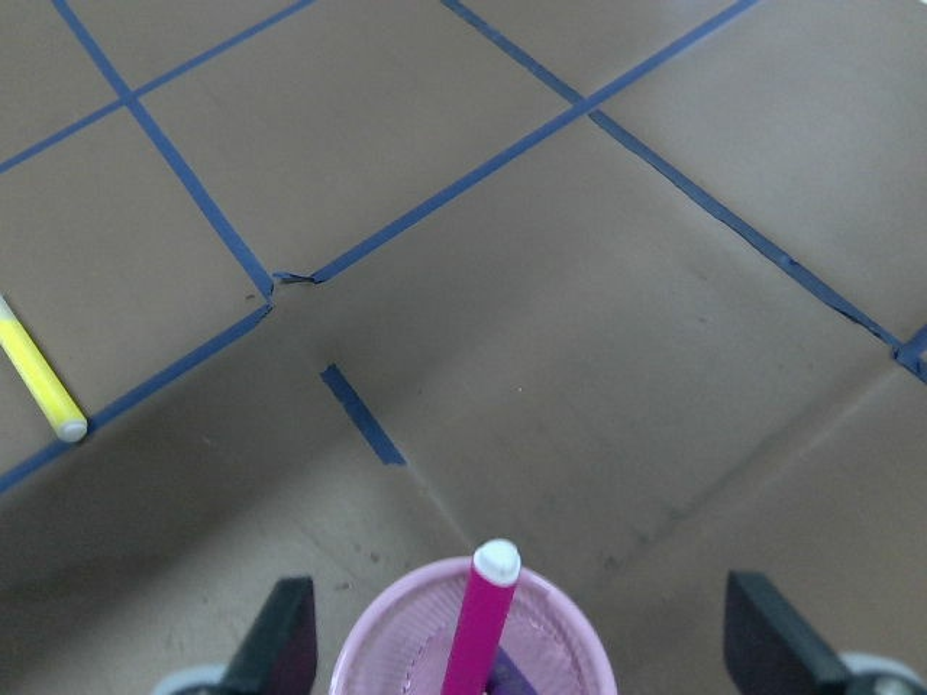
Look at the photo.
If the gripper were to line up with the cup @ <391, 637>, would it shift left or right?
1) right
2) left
2
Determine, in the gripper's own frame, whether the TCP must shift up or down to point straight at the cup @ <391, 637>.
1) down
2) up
1
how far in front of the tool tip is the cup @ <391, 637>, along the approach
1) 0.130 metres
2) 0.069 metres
2
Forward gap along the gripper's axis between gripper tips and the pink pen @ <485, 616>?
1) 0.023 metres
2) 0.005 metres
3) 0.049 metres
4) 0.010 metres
3
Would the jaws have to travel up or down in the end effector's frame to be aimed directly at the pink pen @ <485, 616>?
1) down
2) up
1
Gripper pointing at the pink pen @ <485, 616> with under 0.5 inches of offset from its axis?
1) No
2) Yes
1
